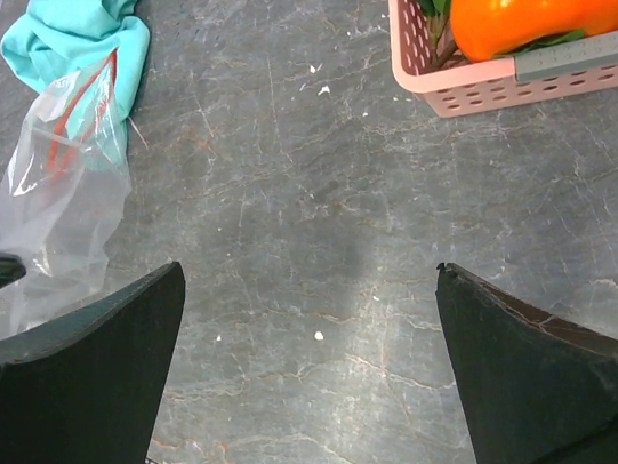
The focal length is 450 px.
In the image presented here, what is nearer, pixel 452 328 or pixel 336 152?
pixel 452 328

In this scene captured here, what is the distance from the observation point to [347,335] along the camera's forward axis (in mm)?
337

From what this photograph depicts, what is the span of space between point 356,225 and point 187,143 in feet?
0.668

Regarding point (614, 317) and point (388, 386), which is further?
point (388, 386)

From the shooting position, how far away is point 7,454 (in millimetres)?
67

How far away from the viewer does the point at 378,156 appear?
1.129 ft

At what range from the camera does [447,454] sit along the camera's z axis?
0.293 meters

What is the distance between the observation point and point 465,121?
0.316 meters

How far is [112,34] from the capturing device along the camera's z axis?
491 millimetres

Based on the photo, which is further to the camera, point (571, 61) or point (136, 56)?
point (136, 56)

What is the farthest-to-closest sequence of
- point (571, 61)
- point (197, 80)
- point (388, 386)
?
1. point (197, 80)
2. point (388, 386)
3. point (571, 61)

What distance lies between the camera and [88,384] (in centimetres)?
8.7

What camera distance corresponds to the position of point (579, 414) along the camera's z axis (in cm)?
7.1

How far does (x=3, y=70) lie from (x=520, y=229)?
2.363 feet

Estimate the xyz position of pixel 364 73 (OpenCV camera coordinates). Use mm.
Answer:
(46, -129, 360)

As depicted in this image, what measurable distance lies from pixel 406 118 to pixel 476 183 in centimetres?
7.5

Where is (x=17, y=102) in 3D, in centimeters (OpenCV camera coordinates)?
(-40.4, -18.0, 61.2)

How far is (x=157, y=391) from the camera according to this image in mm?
126

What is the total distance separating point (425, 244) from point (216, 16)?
31.9 centimetres

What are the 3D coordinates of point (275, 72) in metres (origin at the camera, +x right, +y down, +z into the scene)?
(-0.030, -0.146, 0.403)

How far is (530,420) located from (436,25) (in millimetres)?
253

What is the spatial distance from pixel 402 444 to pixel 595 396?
0.271 m

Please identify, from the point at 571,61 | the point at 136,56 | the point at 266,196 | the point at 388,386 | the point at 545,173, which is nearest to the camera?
the point at 571,61
